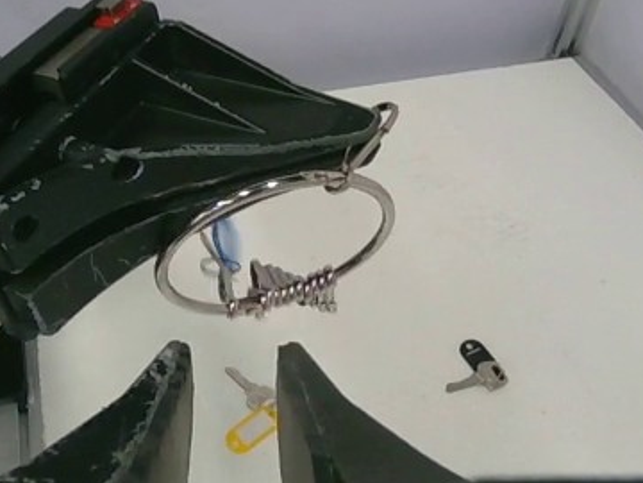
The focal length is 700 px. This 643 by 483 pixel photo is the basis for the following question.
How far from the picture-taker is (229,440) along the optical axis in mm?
533

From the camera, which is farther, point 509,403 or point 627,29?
point 627,29

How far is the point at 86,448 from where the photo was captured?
8.4 cm

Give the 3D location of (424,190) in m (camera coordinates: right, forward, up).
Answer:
(0.106, 0.753, 0.053)

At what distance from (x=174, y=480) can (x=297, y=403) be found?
2.4 centimetres

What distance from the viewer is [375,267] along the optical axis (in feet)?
2.206

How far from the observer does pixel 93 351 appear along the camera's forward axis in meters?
0.577

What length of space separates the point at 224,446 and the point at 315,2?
1.784ft

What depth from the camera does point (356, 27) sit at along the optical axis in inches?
34.79

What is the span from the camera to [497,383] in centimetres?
59.1

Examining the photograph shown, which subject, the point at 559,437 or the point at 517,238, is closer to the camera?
the point at 559,437

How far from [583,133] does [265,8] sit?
15.60 inches

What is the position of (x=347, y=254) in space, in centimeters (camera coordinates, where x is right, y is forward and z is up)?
(2.3, 68.0, -1.4)

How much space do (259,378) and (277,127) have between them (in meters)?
0.391

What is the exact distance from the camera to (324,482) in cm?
7.9

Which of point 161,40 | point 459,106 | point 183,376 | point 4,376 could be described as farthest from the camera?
point 459,106

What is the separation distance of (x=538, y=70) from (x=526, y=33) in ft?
0.253

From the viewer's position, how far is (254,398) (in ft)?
1.837

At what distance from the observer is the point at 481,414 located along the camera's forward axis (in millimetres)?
574

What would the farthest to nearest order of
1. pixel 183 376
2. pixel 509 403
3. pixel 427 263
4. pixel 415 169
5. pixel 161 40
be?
1. pixel 415 169
2. pixel 427 263
3. pixel 509 403
4. pixel 161 40
5. pixel 183 376

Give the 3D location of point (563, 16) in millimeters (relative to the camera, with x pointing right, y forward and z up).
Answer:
(318, 973, 296)

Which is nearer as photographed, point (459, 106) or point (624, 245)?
point (624, 245)

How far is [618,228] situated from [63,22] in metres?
0.652
